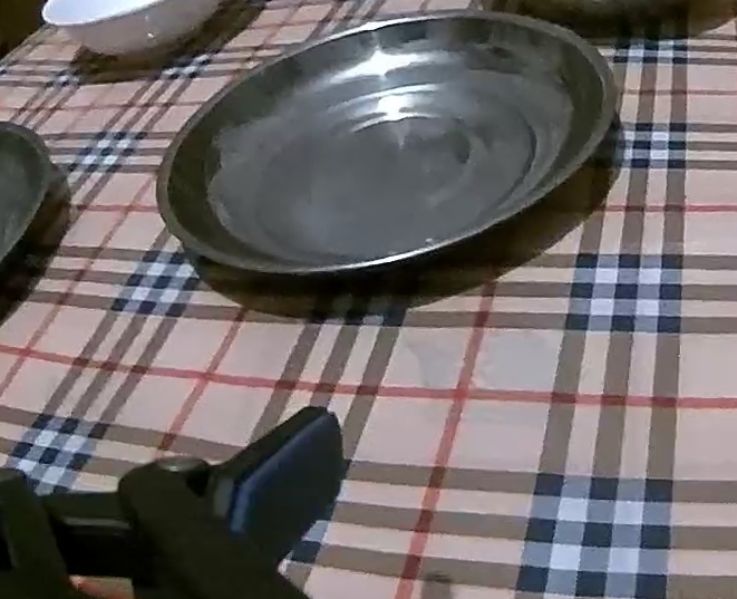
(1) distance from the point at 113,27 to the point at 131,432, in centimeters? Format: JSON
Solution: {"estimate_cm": 30.0}
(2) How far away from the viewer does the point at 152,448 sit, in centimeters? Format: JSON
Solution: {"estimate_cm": 28.0}
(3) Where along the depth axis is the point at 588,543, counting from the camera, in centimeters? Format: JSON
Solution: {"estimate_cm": 21.3}
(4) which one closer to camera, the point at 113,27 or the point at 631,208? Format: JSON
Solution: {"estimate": "point at 631,208"}
